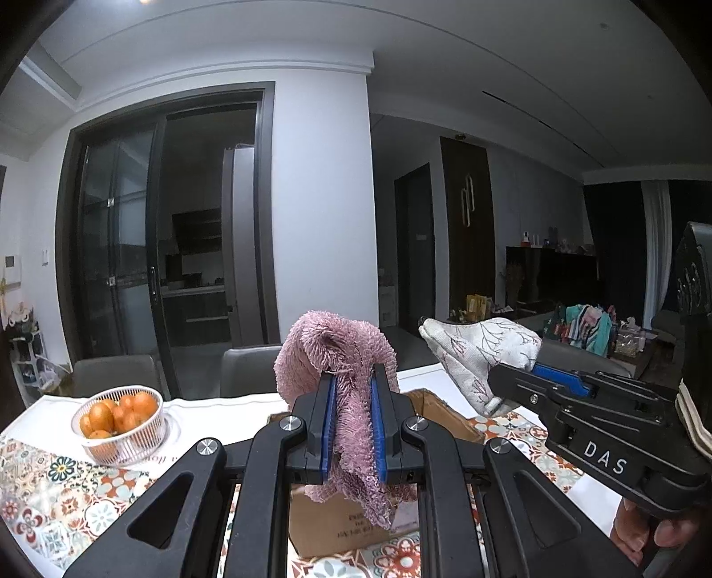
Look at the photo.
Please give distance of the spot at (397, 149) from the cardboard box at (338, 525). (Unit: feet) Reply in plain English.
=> Somewhere around 11.2 feet.
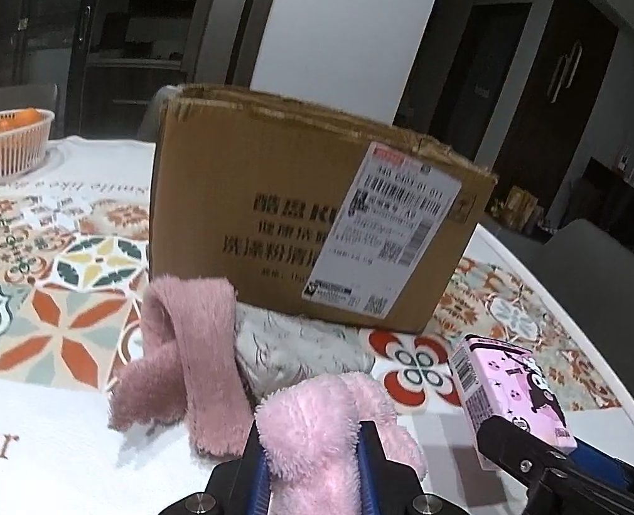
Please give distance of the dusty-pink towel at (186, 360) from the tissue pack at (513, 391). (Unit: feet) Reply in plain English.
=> Somewhere around 0.5 feet.
